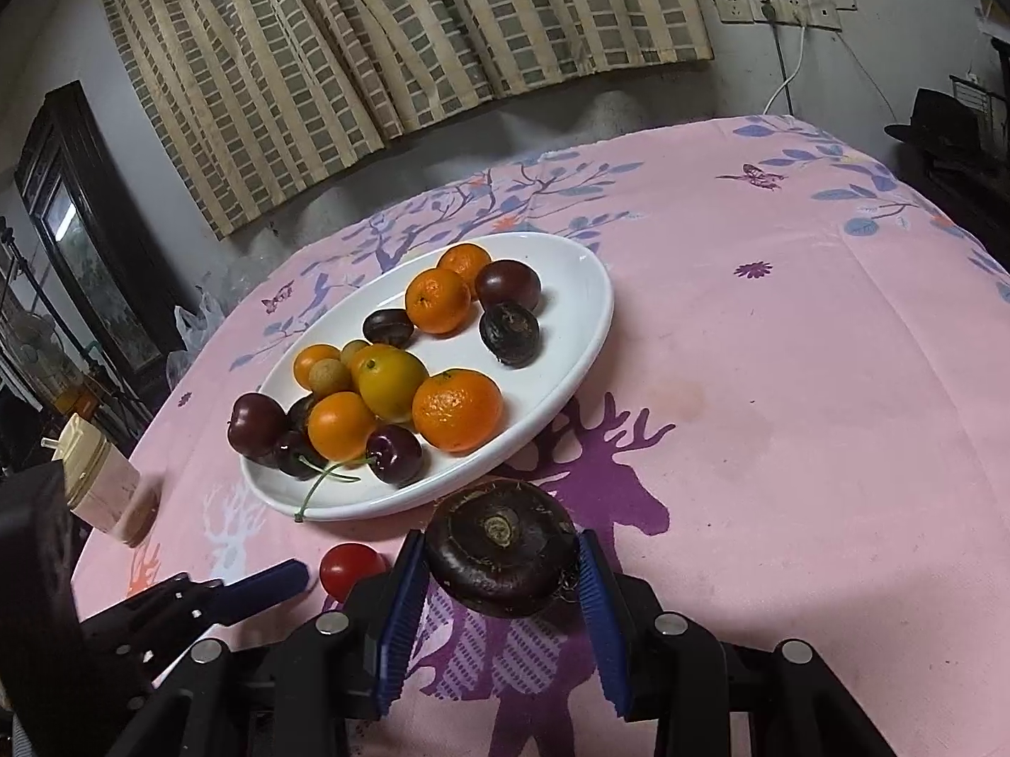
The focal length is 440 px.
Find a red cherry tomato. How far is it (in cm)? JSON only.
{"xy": [345, 564], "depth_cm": 17.0}
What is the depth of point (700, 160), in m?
0.382
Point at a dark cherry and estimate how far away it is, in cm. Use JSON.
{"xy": [392, 445], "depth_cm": 20.1}
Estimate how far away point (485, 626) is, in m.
0.159
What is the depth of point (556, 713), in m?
0.127
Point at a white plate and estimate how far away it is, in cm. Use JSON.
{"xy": [577, 299], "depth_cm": 24.9}
